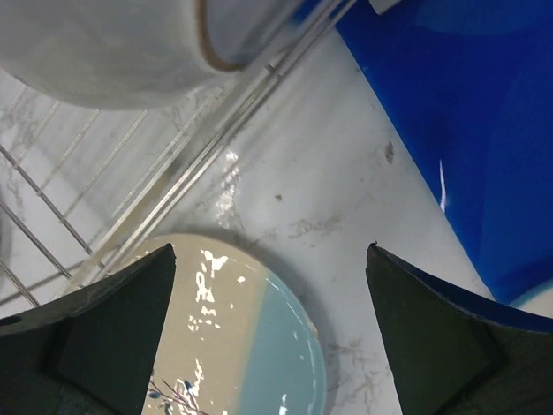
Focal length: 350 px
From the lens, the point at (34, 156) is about 0.30 m away.
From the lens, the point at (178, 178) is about 0.27 m away.
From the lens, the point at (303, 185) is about 0.24 m away.
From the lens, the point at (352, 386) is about 0.25 m away.
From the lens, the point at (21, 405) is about 0.06 m away.
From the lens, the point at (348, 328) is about 0.25 m away.
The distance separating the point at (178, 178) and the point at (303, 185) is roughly 0.10 m.
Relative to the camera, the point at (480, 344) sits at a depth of 0.07 m.
